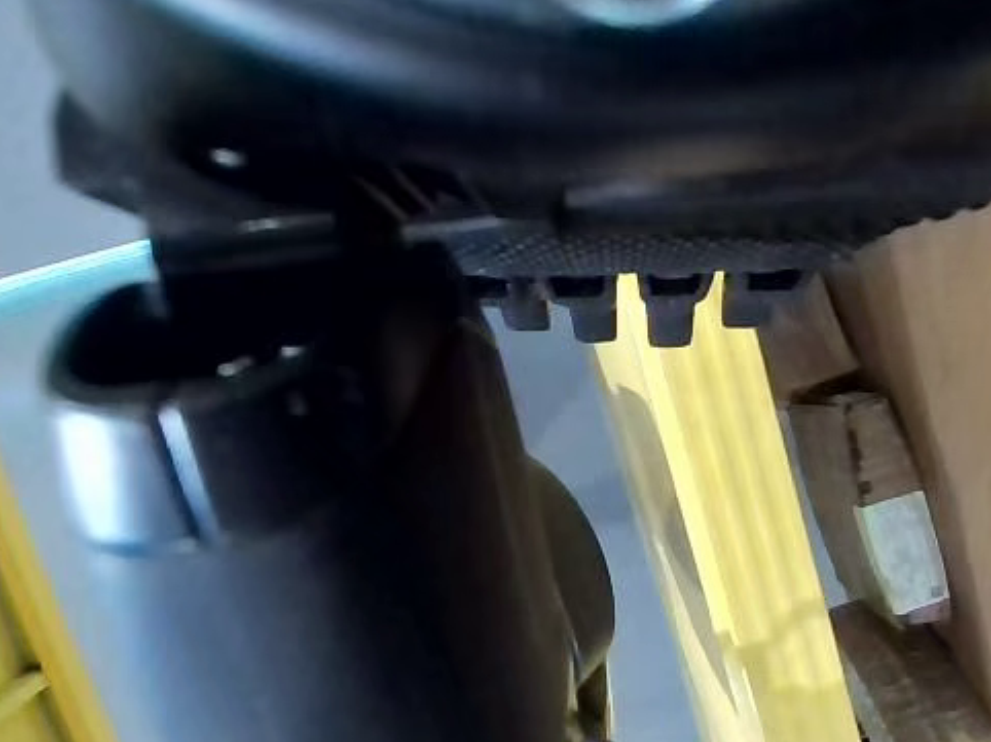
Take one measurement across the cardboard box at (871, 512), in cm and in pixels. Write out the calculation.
Real span ~ 20.6 cm
Endpoints: (832, 394), (909, 624)
Span in the image = sqrt((909 - 832)**2 + (624 - 394)**2) = 243 px
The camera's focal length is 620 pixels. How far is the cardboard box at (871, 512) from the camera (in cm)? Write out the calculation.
Depth = focal length * real span / span in the image = 620 * 20.6 / 243 = 52.6 cm
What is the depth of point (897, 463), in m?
0.489
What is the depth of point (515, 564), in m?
0.069
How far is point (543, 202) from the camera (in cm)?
6.1
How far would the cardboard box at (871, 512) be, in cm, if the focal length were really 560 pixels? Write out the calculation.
Depth = focal length * real span / span in the image = 560 * 20.6 / 243 = 47.5 cm
